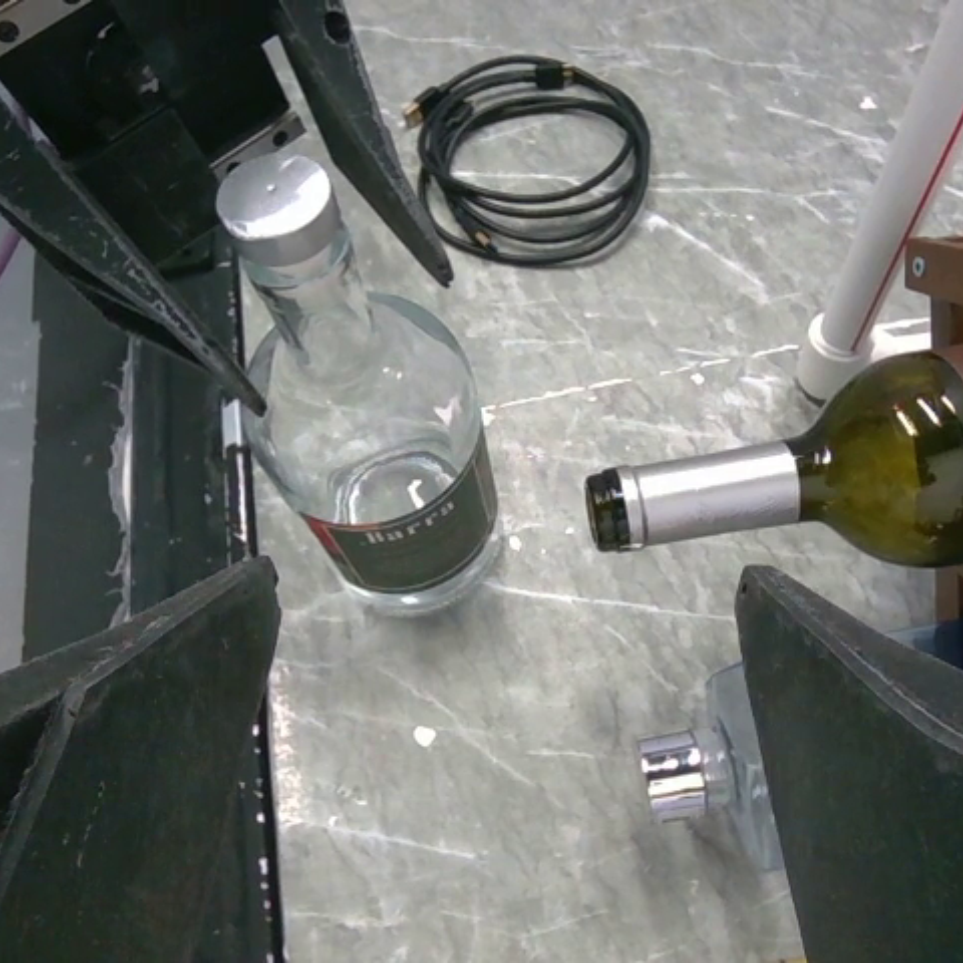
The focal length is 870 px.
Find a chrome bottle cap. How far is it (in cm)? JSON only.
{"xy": [671, 753], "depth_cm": 32.3}
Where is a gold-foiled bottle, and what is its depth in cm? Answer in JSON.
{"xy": [953, 460], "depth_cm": 27.0}
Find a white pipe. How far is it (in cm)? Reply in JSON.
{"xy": [835, 342], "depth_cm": 43.6}
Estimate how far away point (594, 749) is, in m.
0.40
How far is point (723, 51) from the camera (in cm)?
62.3
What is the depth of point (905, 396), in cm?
28.1
